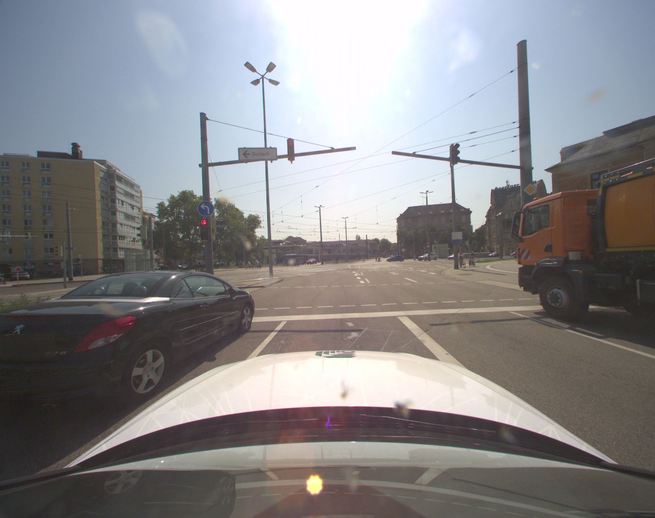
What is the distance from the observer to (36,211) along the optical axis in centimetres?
4697

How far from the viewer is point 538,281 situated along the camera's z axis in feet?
22.7

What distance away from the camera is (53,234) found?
4760 cm

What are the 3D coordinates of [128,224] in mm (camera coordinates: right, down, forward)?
(-49300, -7873, 59265)

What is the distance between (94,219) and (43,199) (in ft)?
29.2

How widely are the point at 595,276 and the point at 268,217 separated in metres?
15.8

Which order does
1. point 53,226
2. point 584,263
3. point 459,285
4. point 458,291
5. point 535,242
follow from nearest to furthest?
point 584,263, point 535,242, point 458,291, point 459,285, point 53,226

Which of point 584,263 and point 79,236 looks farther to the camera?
point 79,236

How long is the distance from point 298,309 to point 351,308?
5.40ft

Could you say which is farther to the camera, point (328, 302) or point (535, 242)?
point (328, 302)

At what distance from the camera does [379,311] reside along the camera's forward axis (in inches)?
271

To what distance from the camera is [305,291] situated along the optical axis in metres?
11.6

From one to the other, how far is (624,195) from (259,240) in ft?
264

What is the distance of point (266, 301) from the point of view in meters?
9.13

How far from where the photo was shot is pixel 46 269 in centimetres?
4732

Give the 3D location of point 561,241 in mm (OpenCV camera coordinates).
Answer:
(5369, -377, 5734)

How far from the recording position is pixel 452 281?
49.3 ft

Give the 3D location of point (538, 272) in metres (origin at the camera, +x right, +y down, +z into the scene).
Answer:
(5.46, 0.39, 6.48)

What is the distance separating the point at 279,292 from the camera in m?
11.5

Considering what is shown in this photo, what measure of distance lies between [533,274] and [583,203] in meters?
1.92

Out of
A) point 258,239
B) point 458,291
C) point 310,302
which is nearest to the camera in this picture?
point 310,302

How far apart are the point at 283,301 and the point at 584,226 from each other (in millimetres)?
8647

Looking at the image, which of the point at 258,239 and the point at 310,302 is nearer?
the point at 310,302
